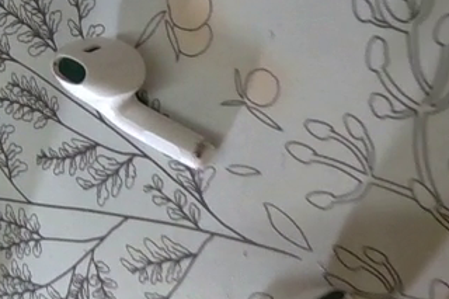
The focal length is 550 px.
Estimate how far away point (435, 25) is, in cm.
8.5
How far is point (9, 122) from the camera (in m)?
0.122
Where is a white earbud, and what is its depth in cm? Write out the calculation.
Pixel: (125, 87)
Opposite edges: (65, 45), (214, 151)
Span in the image = sqrt((214 - 65)^2 + (151 - 45)^2) = 183 px
Actual span ≈ 3.2 cm
Distance from the camera = focal length * actual span / span in the image = 550 * 3.2 / 183 = 9.6 cm
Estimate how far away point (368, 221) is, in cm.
9.5
